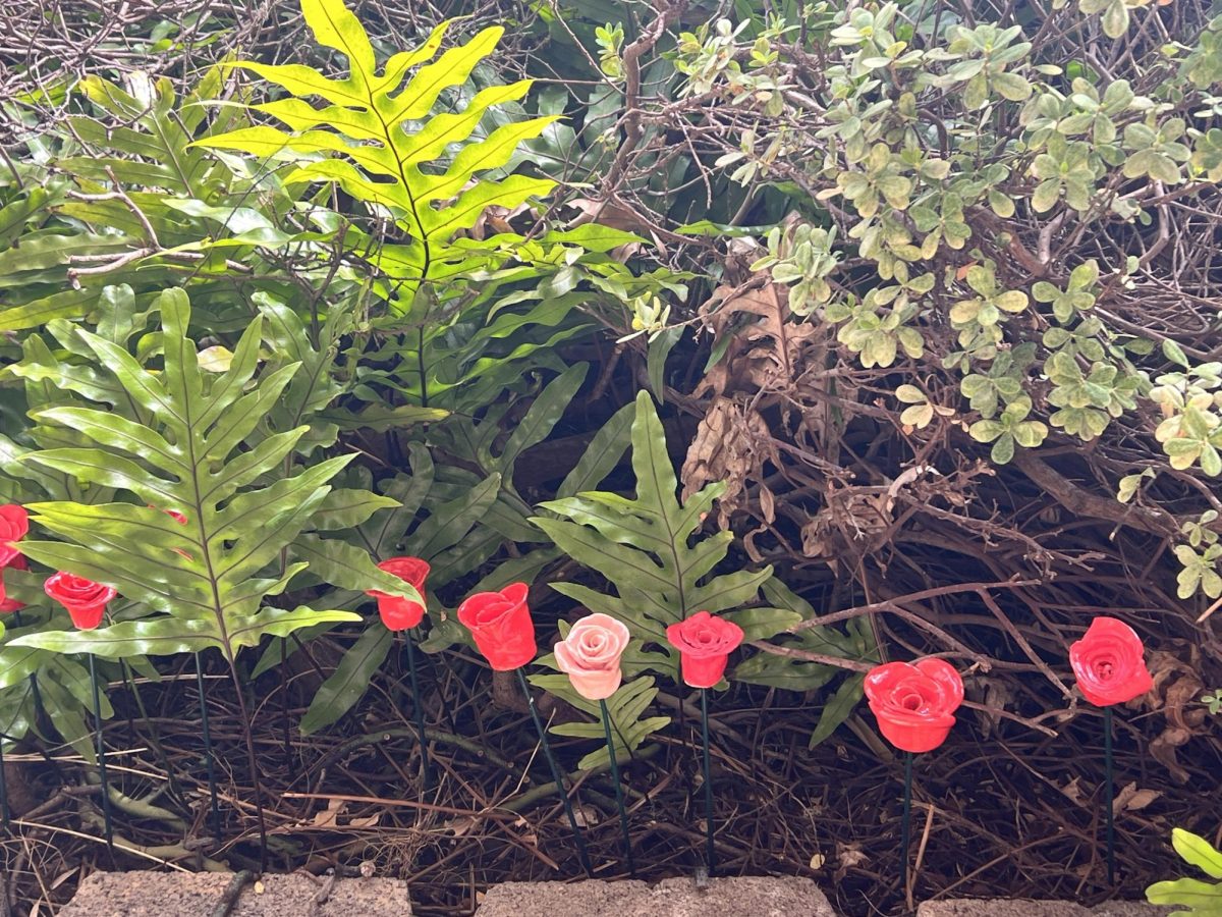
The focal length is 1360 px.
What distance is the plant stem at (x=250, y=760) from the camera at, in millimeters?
Close to 1219 millimeters.
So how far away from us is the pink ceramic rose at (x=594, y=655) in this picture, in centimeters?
The camera is 110.5 centimeters from the pink ceramic rose at (x=594, y=655).
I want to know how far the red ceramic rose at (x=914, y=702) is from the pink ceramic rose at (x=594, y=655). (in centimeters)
They're about 26.0 centimeters apart.
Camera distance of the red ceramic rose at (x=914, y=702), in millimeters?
The red ceramic rose at (x=914, y=702) sits about 1089 millimeters away.
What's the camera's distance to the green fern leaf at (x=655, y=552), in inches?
The green fern leaf at (x=655, y=552) sits about 49.7 inches away.
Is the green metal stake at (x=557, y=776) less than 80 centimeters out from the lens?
no
